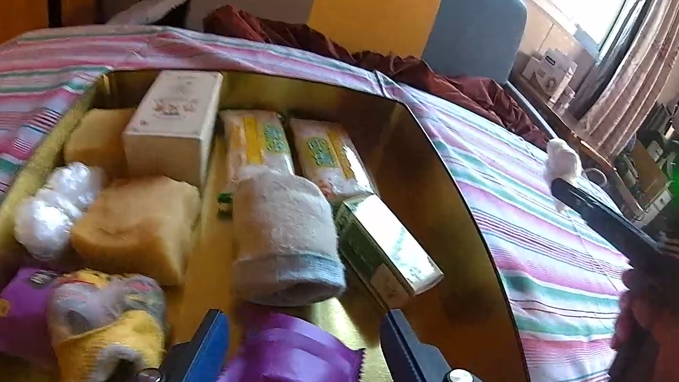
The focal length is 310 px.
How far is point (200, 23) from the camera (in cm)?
76.8
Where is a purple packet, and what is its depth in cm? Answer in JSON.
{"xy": [289, 364], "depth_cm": 10.9}
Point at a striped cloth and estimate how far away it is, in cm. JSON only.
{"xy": [502, 167], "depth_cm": 37.2}
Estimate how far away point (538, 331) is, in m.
0.200
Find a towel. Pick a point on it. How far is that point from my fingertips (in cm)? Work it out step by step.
Where the fingertips would meet: pixel (303, 312), depth ≈ 13.1 cm
Towel: pixel (286, 262), depth ≈ 14.0 cm
Ahead = object depth − fingertip depth = 14.0 − 13.1 = 0.9 cm
Right of the fingertips ≈ -0.8 cm
Down from the fingertips ≈ -2.1 cm
Distance = √(ahead² + right² + down²) = √(0.9² + (-0.8)² + (-2.1)²) = 2.4 cm
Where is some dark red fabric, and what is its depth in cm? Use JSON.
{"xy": [482, 96], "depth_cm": 58.7}
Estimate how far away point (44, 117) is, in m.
0.218
